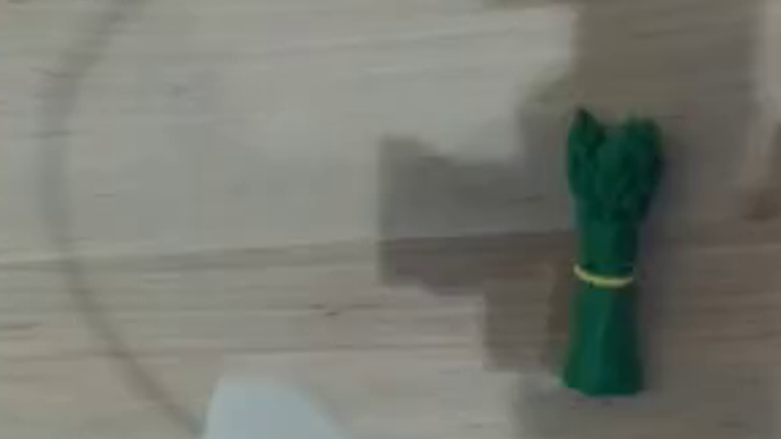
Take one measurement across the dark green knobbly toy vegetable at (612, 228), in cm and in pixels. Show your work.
True size ~ 9.4 cm
Opposite edges: (611, 394), (614, 128)
Size in the image = sqrt((614 - 611)**2 + (394 - 128)**2) = 266 px
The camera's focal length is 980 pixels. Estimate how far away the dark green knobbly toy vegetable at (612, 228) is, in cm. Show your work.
Distance = focal length * true size / size in the image = 980 * 9.4 / 266 = 34.6 cm
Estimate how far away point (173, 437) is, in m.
0.375
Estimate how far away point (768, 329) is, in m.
0.359
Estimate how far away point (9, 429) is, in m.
0.378
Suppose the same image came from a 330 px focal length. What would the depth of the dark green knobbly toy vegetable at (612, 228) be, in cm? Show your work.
Distance = focal length * true size / size in the image = 330 * 9.4 / 266 = 11.7 cm
